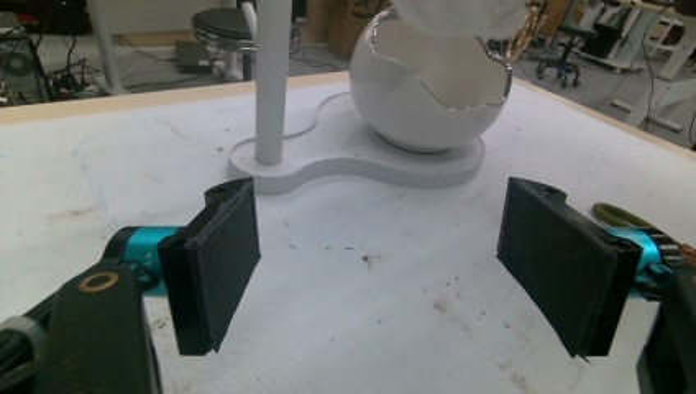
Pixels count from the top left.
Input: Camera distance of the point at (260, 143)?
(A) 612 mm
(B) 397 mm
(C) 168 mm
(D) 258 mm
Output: D
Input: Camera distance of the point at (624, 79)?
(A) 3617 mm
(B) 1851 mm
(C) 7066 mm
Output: A
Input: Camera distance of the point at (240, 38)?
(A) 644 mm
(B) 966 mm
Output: B
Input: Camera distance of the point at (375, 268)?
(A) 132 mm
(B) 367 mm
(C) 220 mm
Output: C
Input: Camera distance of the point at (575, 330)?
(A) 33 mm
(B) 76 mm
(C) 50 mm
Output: B
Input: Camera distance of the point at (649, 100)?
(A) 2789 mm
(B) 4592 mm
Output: A
